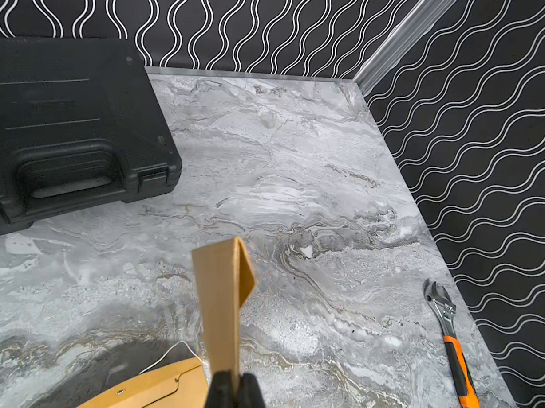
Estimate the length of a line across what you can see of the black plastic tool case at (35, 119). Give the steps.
Actual size ≈ 18.2 cm
Endpoints: (20, 38), (54, 215)
Size in pixels = √((54 - 20)² + (215 - 38)²) = 180 px
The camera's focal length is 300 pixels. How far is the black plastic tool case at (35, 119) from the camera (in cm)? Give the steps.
Depth = focal length · actual size / size in pixels = 300 · 18.2 / 180 = 30.3 cm
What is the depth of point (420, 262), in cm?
52.4
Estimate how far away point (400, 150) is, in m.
0.66
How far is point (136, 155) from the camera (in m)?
0.32
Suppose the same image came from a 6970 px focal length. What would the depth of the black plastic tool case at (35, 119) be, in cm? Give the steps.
Depth = focal length · actual size / size in pixels = 6970 · 18.2 / 180 = 704.7 cm
